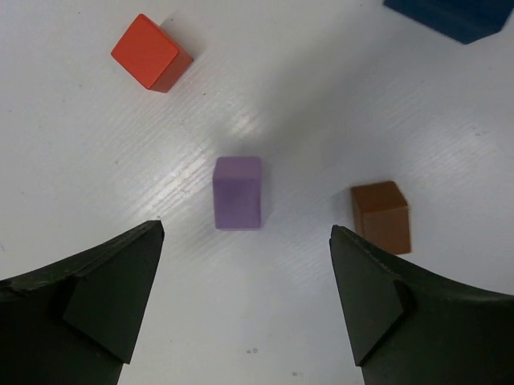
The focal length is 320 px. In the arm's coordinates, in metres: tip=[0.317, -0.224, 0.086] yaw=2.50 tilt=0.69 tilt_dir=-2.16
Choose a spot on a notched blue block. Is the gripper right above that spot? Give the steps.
Notched blue block: pixel (467, 20)
Going straight down, the gripper lands at: (251, 206)
Offset right in the image ≈ 0.115 m
Offset up in the image ≈ 0.105 m
Image right, in the arm's axes = (cos(yaw), sin(yaw)) = (cos(2.50), sin(2.50)) = (-0.801, 0.598)
Image up, in the arm's axes = (-sin(yaw), cos(yaw)) = (-0.598, -0.801)
Move = offset right × image right + offset up × image up = 0.115 × (-0.801, 0.598) + 0.105 × (-0.598, -0.801) = (-0.155, -0.015) m
Target = tip + move = (0.317, -0.224) + (-0.155, -0.015) = (0.162, -0.239) m
Distance to move = √((-0.155)² + (-0.015)²) = 0.156 m
Lined up (within 0.02 m)? 0.156 ≥ 0.02, so no
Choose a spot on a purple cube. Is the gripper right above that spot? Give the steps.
Purple cube: pixel (238, 174)
Going straight down, the gripper lands at: (251, 206)
Offset right in the image ≈ -0.008 m
Offset up in the image ≈ 0.019 m
Image right, in the arm's axes = (cos(yaw), sin(yaw)) = (cos(2.50), sin(2.50)) = (-0.801, 0.598)
Image up, in the arm's axes = (-sin(yaw), cos(yaw)) = (-0.598, -0.801)
Move = offset right × image right + offset up × image up = -0.008 × (-0.801, 0.598) + 0.019 × (-0.598, -0.801) = (-0.005, -0.020) m
Target = tip + move = (0.317, -0.224) + (-0.005, -0.020) = (0.312, -0.244) m
Distance to move = √((-0.005)² + (-0.020)²) = 0.021 m
Lined up (within 0.02 m)? 0.021 ≥ 0.02, so no
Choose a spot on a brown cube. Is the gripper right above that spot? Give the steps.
Brown cube: pixel (381, 206)
Going straight down, the gripper lands at: (251, 206)
Offset right in the image ≈ 0.081 m
Offset up in the image ≈ 0.000 m
Image right, in the arm's axes = (cos(yaw), sin(yaw)) = (cos(2.50), sin(2.50)) = (-0.801, 0.598)
Image up, in the arm's axes = (-sin(yaw), cos(yaw)) = (-0.598, -0.801)
Move = offset right × image right + offset up × image up = 0.081 × (-0.801, 0.598) + 0.000 × (-0.598, -0.801) = (-0.065, 0.048) m
Target = tip + move = (0.317, -0.224) + (-0.065, 0.048) = (0.252, -0.176) m
Distance to move = √((-0.065)² + 0.048²) = 0.081 m
Lined up (within 0.02 m)? 0.081 ≥ 0.02, so no
